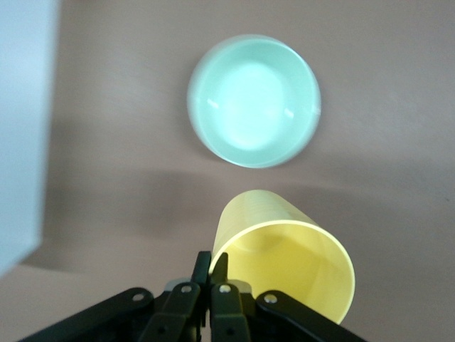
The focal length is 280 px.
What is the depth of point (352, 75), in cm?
30.2
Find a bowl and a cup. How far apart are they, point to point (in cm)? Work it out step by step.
Bowl: pixel (254, 100), depth ~ 30.4 cm
Cup: pixel (284, 259), depth ~ 20.6 cm
Offset in the image plane ~ 14.5 cm
Depth offset = 30.4 - 20.6 = 9.8 cm
Straight-line distance = sqrt(offset in the image plane**2 + depth offset**2) = sqrt(14.5**2 + 9.8**2) = 17.5 cm
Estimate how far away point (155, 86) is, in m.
0.304
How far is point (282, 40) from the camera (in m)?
0.296
